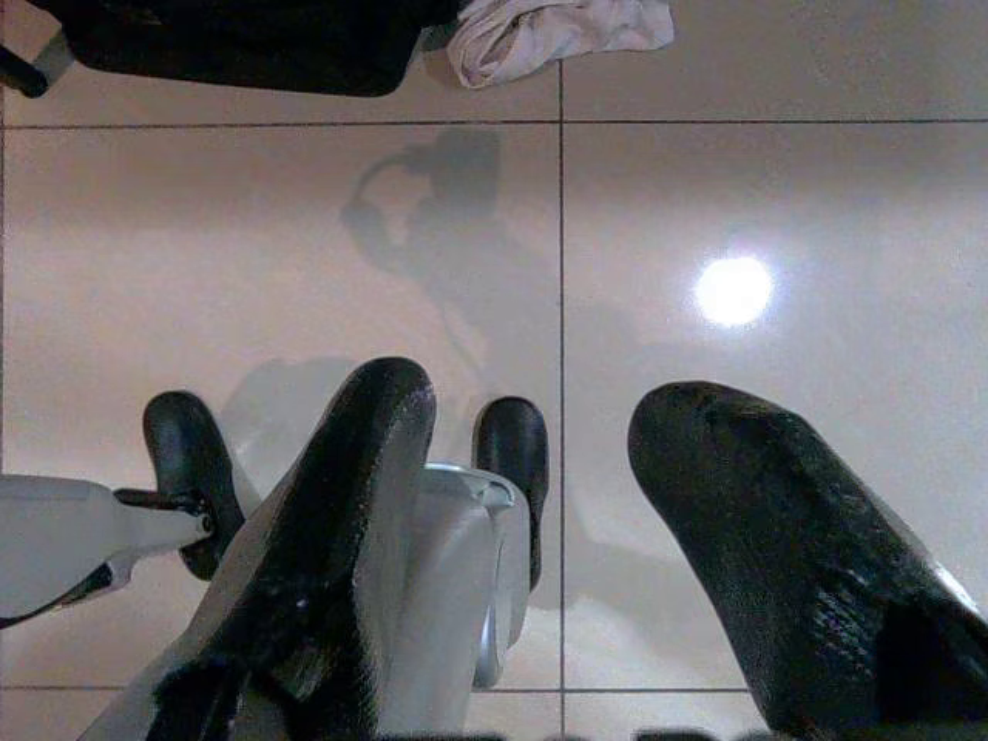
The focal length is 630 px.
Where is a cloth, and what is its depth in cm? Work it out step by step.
Pixel: (562, 33)
Endpoints: (448, 44), (669, 44)
Size in pixels = 669 - 448 = 221 px
Physical size: about 21.6 cm
Distance from the camera = focal length * physical size / size in pixels = 630 * 21.6 / 221 = 61.6 cm
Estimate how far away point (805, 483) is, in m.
0.07
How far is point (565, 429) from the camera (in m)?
0.62
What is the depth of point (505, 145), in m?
0.62
